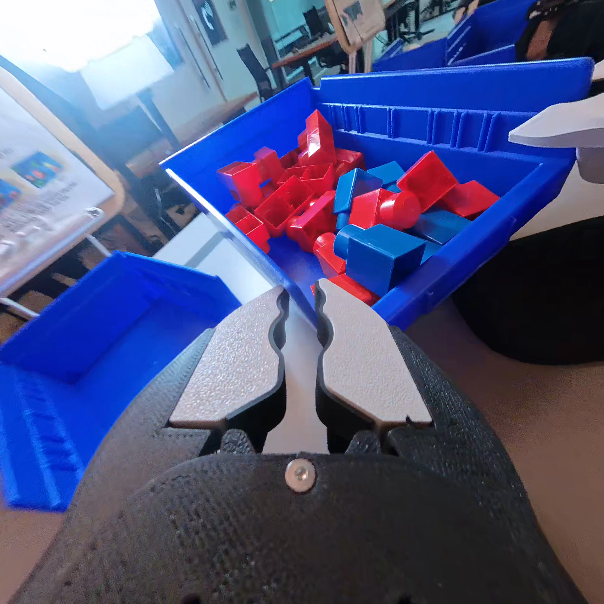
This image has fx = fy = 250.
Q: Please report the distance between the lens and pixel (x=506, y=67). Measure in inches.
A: 6.5 in.
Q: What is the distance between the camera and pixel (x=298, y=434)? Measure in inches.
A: 9.1 in.
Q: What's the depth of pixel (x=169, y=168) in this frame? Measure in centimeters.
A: 28.7 cm.
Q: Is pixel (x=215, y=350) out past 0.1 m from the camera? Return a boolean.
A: False
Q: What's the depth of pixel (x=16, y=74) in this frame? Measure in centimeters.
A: 37.5 cm.
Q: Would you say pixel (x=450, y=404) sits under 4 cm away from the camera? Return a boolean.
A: False
